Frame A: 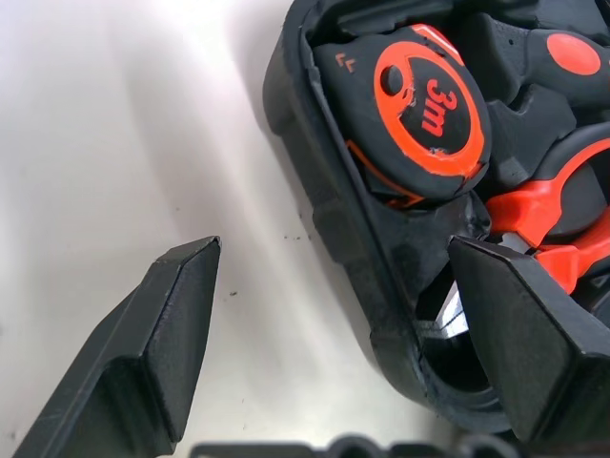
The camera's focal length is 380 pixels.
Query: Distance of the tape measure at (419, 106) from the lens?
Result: 111 mm
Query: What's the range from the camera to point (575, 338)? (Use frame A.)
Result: 60 mm
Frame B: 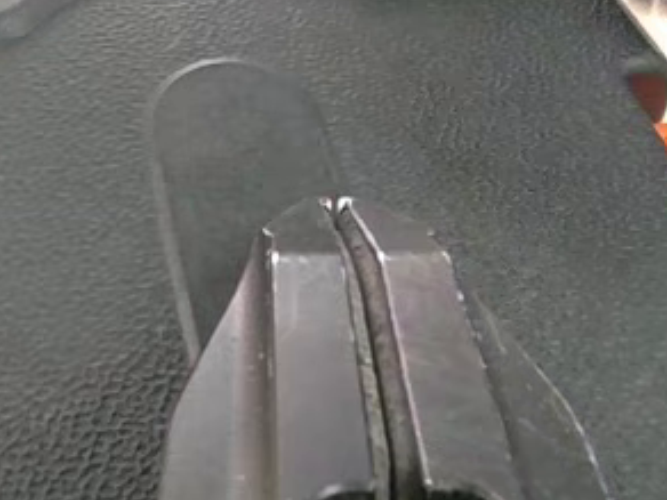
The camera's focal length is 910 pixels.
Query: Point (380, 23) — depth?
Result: 137 mm
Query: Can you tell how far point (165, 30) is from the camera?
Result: 130 mm
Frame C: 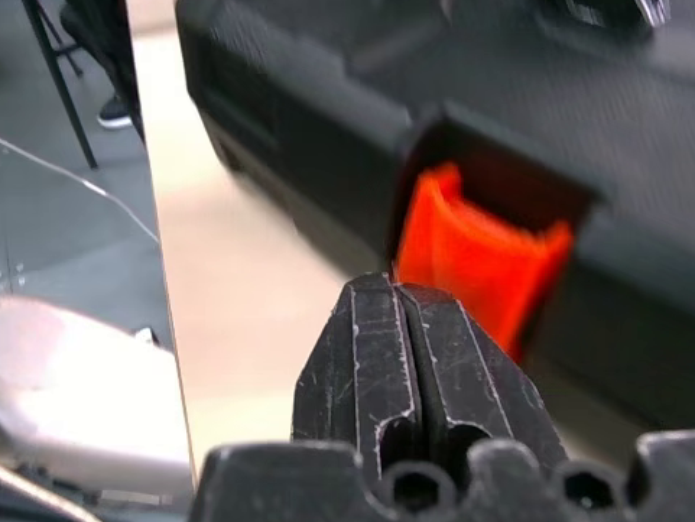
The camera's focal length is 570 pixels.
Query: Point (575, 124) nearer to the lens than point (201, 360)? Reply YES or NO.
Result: YES
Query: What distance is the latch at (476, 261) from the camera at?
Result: 110 mm
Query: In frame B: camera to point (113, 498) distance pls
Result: 93 mm
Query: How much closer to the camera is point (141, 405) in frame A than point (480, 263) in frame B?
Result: 51 mm
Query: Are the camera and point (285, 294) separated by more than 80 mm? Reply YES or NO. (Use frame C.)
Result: YES
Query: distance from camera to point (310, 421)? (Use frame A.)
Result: 112 mm
